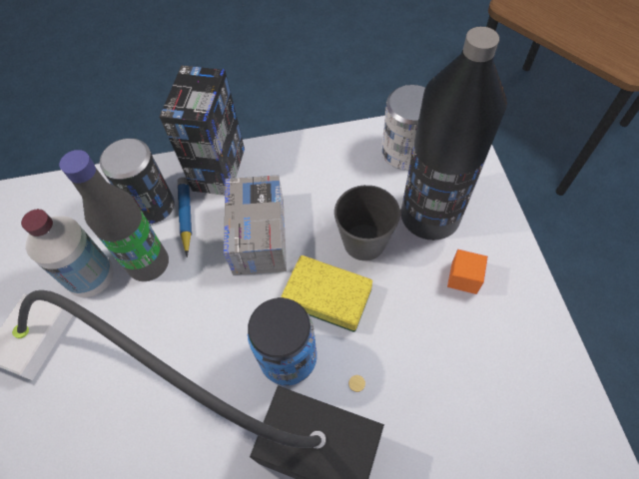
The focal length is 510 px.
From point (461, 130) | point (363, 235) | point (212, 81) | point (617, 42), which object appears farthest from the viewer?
point (617, 42)

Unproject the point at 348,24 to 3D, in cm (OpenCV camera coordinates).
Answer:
(11.5, -83.7, 198.9)

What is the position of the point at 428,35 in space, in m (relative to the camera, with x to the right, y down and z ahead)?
(0.415, -0.776, 1.943)

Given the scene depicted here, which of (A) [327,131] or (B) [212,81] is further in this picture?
(A) [327,131]

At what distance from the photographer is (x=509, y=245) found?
71.9 centimetres

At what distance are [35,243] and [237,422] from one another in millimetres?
357

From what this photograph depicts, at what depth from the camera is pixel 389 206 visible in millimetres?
682

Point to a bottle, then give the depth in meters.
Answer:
[116, 220], 0.586 meters

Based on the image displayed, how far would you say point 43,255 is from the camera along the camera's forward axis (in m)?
0.607

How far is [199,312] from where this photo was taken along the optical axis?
2.251 feet

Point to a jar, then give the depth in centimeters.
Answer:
(283, 340), 54.2 centimeters

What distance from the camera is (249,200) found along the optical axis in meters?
0.691

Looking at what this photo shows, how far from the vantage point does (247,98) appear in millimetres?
1816

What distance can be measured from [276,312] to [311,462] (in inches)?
6.17

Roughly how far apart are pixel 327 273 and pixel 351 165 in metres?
0.207

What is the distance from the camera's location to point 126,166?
2.157ft

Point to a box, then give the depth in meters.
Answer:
(255,226), 0.671 meters

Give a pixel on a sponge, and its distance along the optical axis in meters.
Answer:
(328, 292), 0.661 meters

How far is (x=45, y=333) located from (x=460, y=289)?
1.771 feet

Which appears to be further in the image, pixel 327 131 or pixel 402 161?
pixel 327 131

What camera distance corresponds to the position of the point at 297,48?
1.933 meters
